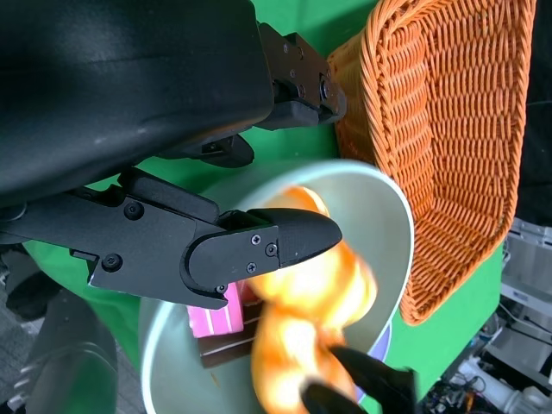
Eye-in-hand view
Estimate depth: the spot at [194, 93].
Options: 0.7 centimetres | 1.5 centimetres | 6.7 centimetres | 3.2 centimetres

6.7 centimetres

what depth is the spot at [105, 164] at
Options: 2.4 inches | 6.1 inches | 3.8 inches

2.4 inches

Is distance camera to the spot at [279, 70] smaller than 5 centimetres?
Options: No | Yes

No

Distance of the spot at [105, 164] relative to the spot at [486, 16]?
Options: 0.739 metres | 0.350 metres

0.350 metres

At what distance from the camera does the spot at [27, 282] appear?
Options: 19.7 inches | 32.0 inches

19.7 inches

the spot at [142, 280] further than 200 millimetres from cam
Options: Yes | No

No

